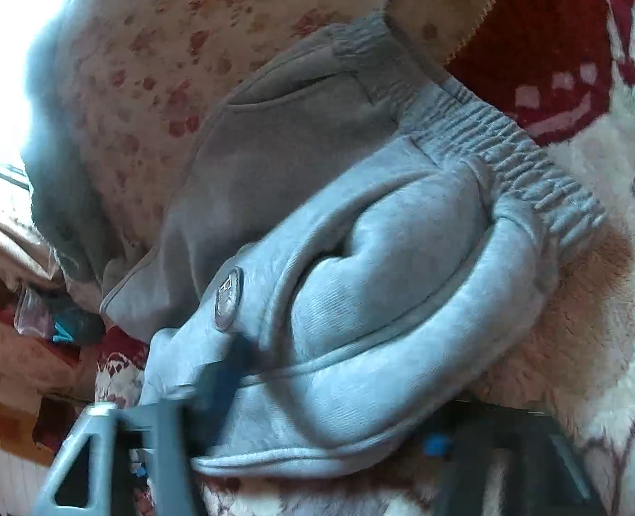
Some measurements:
How far back from the lens is the surface at column 312, row 366? -> 10.2 centimeters.
What's the camera depth reading for the surface at column 316, row 437? -> 9.0 centimeters.
Give me the range from the camera to the surface at column 93, row 222. -> 42.0 centimeters.
